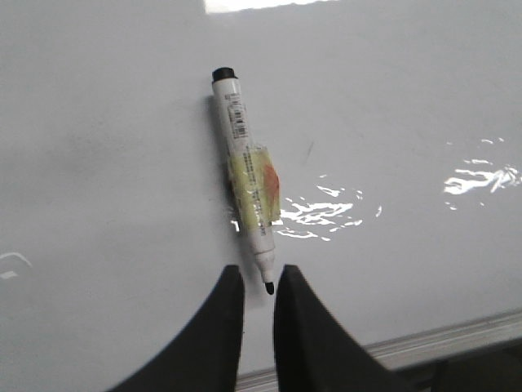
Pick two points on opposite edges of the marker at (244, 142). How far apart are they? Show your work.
Actual size ≈ 11.1 cm
Opposite edges: (227, 68), (273, 261)
Size in the image = √((273 - 227)² + (261 - 68)²) = 198 px
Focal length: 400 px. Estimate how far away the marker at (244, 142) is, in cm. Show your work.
Distance from the camera = focal length × actual size / size in the image = 400 × 11.1 / 198 = 22.4 cm
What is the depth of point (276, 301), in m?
0.109
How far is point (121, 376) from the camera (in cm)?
23.5
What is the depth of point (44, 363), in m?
0.228
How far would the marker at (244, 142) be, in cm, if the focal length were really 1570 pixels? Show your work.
Distance from the camera = focal length × actual size / size in the image = 1570 × 11.1 / 198 = 88.0 cm
